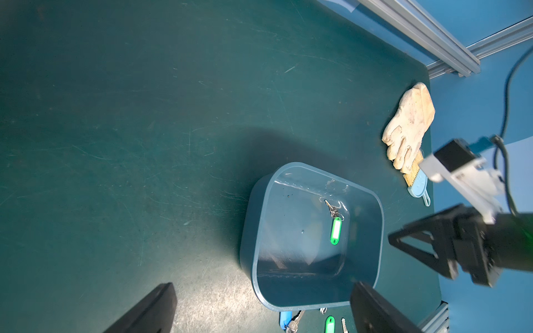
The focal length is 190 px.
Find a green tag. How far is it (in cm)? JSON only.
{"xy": [337, 222], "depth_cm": 34.7}
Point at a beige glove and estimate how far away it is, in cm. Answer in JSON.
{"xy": [411, 120], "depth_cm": 48.4}
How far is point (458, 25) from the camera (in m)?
0.432
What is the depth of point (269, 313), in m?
0.278
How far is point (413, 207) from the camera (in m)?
0.509
